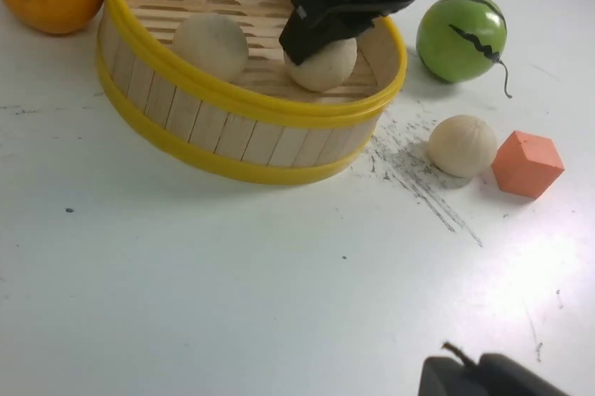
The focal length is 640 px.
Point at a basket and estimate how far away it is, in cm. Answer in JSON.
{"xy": [259, 131], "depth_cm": 40.7}
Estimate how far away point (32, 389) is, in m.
0.310
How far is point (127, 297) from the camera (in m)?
0.356
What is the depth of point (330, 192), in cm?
45.8
